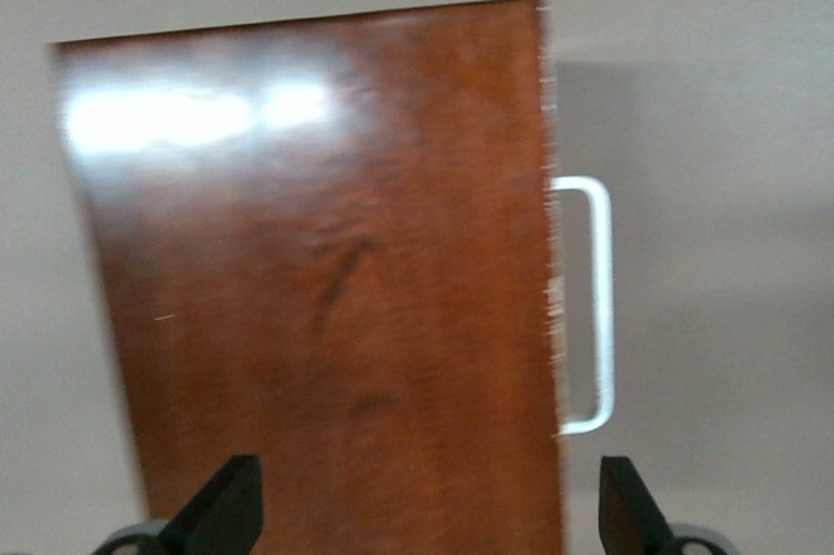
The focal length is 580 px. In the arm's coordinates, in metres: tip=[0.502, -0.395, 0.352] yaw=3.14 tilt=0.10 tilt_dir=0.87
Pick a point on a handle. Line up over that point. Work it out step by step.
Handle: pixel (602, 304)
Going straight down, the gripper lands at: (466, 336)
Error right in the picture ≈ 0.108 m
Error up in the picture ≈ -0.033 m, ignoring height (the point only appears above the landing spot because of the viewpoint)
Picture right, in the arm's axes = (cos(yaw), sin(yaw)) = (cos(3.14), sin(3.14)) = (-1.000, 0.002)
Picture up, in the arm's axes = (-sin(yaw), cos(yaw)) = (-0.002, -1.000)
Move = error right × picture right + error up × picture up = 0.108 × (-1.000, 0.002) + (-0.033) × (-0.002, -1.000) = (-0.108, 0.033) m
New position = tip + move = (0.502, -0.395) + (-0.108, 0.033) = (0.394, -0.362) m
Distance to move = √((-0.108)² + 0.033²) = 0.113 m
Lined up to begin with (within 0.02 m)? 0.113 ≥ 0.02, so no
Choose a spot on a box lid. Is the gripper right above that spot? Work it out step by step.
Box lid: pixel (329, 292)
Going straight down, the gripper lands at: (466, 336)
Error right in the picture ≈ -0.073 m
Error up in the picture ≈ 0.025 m
Picture right, in the arm's axes = (cos(yaw), sin(yaw)) = (cos(3.14), sin(3.14)) = (-1.000, 0.002)
Picture up, in the arm's axes = (-sin(yaw), cos(yaw)) = (-0.002, -1.000)
Move = error right × picture right + error up × picture up = -0.073 × (-1.000, 0.002) + 0.025 × (-0.002, -1.000) = (0.073, -0.025) m
New position = tip + move = (0.502, -0.395) + (0.073, -0.025) = (0.575, -0.420) m
Distance to move = √(0.073² + (-0.025)²) = 0.077 m
Lined up (within 0.02 m)? 0.077 ≥ 0.02, so no
